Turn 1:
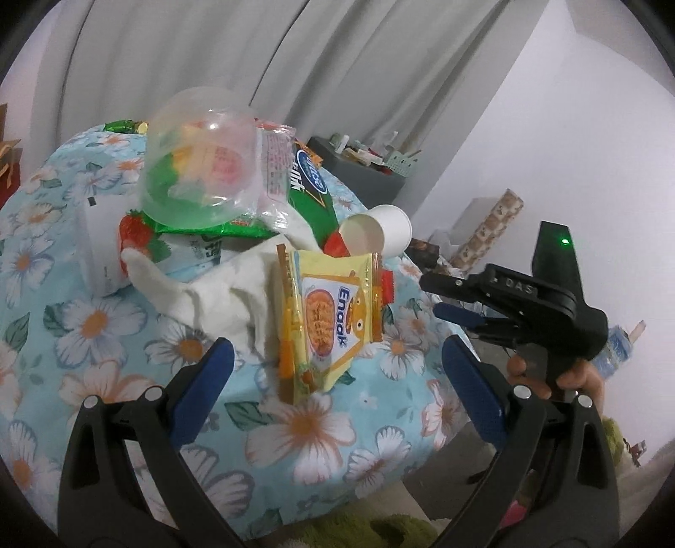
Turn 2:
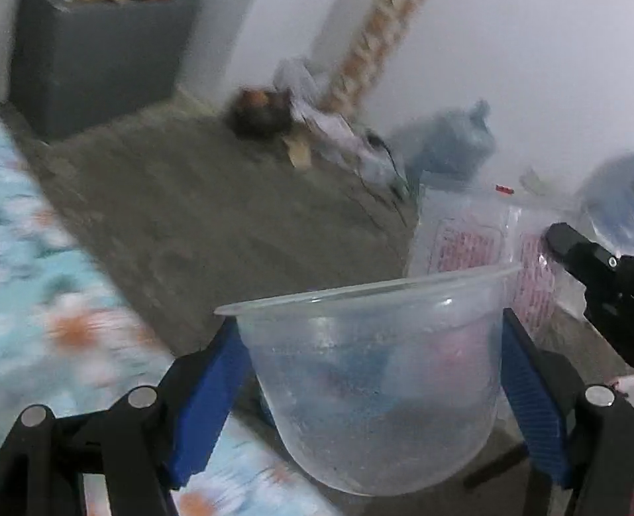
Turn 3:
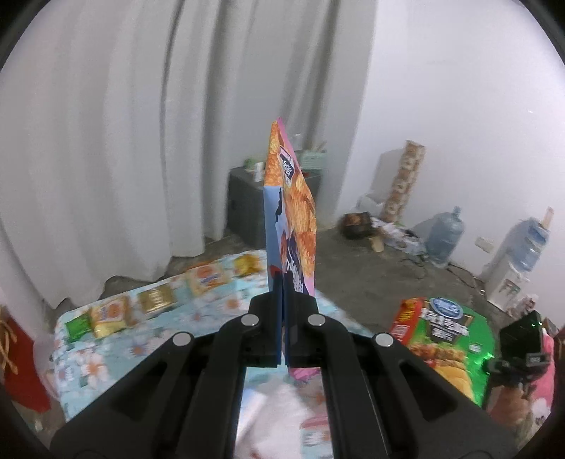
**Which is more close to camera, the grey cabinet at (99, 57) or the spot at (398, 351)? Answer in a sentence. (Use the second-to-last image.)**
I'd say the spot at (398, 351).

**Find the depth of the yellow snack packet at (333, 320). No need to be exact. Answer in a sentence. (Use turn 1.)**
The yellow snack packet at (333, 320) sits about 18 centimetres away.

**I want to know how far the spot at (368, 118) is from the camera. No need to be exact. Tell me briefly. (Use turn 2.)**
Close to 176 centimetres.

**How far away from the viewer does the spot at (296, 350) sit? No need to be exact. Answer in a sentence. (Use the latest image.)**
I'd estimate 7 centimetres.

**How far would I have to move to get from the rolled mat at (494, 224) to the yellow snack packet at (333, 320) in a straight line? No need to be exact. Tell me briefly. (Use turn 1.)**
Looks like 176 centimetres.

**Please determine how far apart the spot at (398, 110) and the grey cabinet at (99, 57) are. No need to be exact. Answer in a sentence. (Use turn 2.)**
They're about 124 centimetres apart.

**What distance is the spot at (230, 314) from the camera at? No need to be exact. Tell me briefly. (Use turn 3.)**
39 centimetres, roughly.

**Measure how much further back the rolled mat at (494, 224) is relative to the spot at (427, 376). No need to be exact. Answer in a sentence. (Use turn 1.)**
It's 132 centimetres farther away.

